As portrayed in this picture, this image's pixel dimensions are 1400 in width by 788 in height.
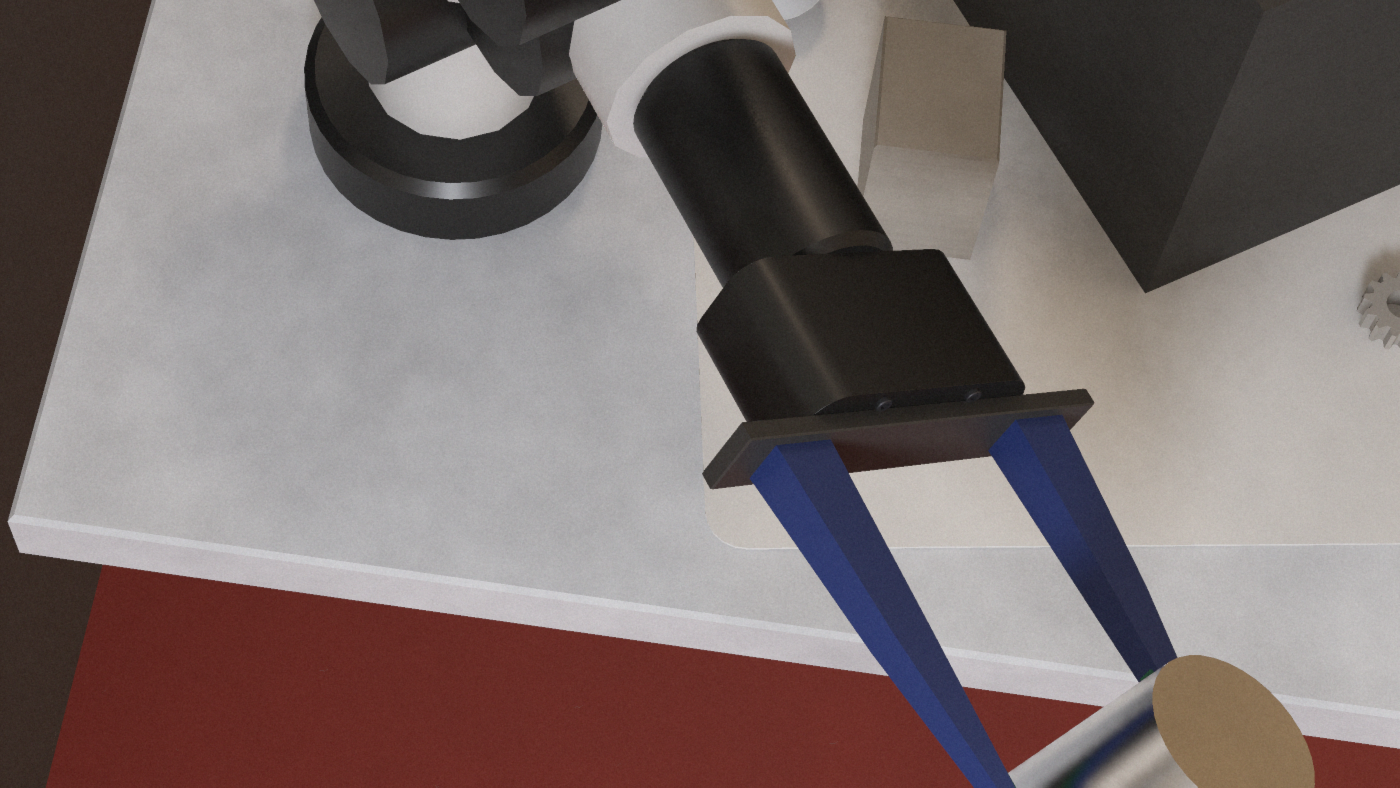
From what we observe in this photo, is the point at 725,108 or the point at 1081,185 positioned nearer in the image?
the point at 725,108

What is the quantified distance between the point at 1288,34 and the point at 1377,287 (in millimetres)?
156

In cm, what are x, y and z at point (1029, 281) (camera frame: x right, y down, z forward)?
(11.8, -4.0, 95.1)

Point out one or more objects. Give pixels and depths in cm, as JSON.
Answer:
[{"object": "block", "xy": [933, 133], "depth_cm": 89.9}]

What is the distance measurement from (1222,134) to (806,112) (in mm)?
169

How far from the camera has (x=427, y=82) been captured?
895mm

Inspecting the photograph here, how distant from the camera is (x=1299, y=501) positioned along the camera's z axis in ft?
3.006

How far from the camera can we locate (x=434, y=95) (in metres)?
0.901

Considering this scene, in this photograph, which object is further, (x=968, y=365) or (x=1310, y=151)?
(x=1310, y=151)

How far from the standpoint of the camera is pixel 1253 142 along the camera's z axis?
882 millimetres

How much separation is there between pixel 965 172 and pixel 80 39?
673mm

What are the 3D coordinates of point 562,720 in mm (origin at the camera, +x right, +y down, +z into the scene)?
(-84, 199, 1624)

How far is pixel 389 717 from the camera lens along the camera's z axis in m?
1.618

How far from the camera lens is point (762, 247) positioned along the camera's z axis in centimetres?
74.0

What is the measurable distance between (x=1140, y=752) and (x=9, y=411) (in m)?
0.875

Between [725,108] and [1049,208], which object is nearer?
[725,108]

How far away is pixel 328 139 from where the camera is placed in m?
0.924

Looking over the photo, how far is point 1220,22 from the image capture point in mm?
828
